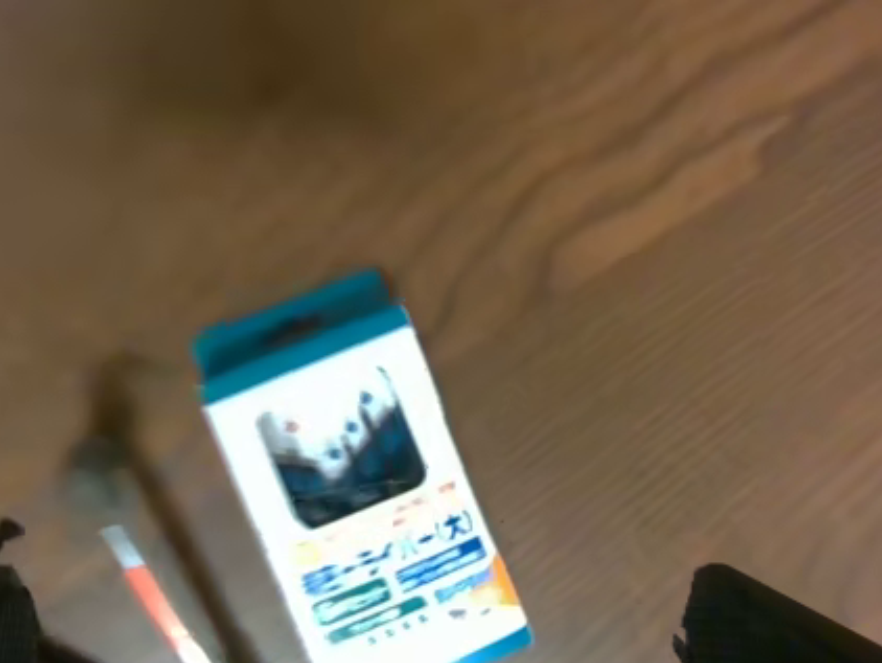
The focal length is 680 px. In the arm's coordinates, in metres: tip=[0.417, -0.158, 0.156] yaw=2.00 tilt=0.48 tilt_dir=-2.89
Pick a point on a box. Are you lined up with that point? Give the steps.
Box: at (356, 492)
Spot straight below the gripper: (318, 491)
Offset right in the picture ≈ 0.013 m
Offset up in the picture ≈ 0.000 m
Picture right, in the arm's axes = (cos(yaw), sin(yaw)) = (cos(2.00), sin(2.00)) = (-0.416, 0.909)
Picture up, in the arm's axes = (-sin(yaw), cos(yaw)) = (-0.909, -0.416)
Move = offset right × picture right + offset up × picture up = 0.013 × (-0.416, 0.909) + 0.000 × (-0.909, -0.416) = (-0.005, 0.012) m
New position = tip + move = (0.417, -0.158) + (-0.005, 0.012) = (0.412, -0.146) m
Length of the move = √((-0.005)² + 0.012²) = 0.013 m
Lined up (within 0.02 m)? 0.013 < 0.02, so yes
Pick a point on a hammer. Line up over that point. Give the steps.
Hammer: at (161, 597)
Spot straight below the gripper: (318, 491)
Offset right in the picture ≈ -0.058 m
Offset up in the picture ≈ -0.042 m
Picture right, in the arm's axes = (cos(yaw), sin(yaw)) = (cos(2.00), sin(2.00)) = (-0.416, 0.909)
Picture up, in the arm's axes = (-sin(yaw), cos(yaw)) = (-0.909, -0.416)
Move = offset right × picture right + offset up × picture up = -0.058 × (-0.416, 0.909) + (-0.042) × (-0.909, -0.416) = (0.062, -0.035) m
New position = tip + move = (0.417, -0.158) + (0.062, -0.035) = (0.479, -0.193) m
Length of the move = √(0.062² + (-0.035)²) = 0.071 m
Already lined up (within 0.02 m)? 0.071 ≥ 0.02, so no
